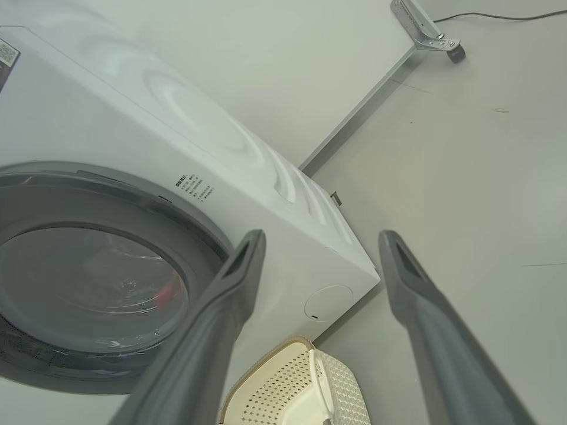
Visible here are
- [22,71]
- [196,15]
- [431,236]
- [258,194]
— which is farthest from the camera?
[196,15]

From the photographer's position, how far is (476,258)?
45.6 centimetres

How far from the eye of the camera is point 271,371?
0.545 m

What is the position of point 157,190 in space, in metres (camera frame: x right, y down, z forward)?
(-0.159, -0.026, 0.388)

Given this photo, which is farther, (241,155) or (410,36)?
(410,36)

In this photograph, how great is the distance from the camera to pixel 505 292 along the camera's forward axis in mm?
392

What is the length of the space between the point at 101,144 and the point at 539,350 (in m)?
0.596

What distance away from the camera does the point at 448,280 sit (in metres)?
0.473

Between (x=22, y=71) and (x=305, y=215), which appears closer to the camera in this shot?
(x=22, y=71)

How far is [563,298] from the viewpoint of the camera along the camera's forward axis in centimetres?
33.2

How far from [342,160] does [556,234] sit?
701mm

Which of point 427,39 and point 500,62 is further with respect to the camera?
point 427,39

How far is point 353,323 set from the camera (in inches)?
23.05

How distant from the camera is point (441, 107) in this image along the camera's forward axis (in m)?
0.753

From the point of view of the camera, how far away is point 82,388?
504mm

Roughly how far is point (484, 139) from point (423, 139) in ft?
0.557

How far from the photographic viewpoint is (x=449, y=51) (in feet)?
2.578

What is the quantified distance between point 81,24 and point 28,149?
0.794 feet

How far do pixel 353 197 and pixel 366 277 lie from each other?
344 mm

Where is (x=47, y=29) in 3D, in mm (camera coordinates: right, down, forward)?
(-281, -218, 374)

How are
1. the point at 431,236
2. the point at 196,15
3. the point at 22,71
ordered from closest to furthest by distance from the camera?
the point at 22,71, the point at 431,236, the point at 196,15

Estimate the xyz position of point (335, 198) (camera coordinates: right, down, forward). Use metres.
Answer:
(0.164, -0.045, 0.912)

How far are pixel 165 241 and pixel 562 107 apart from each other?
2.326 feet
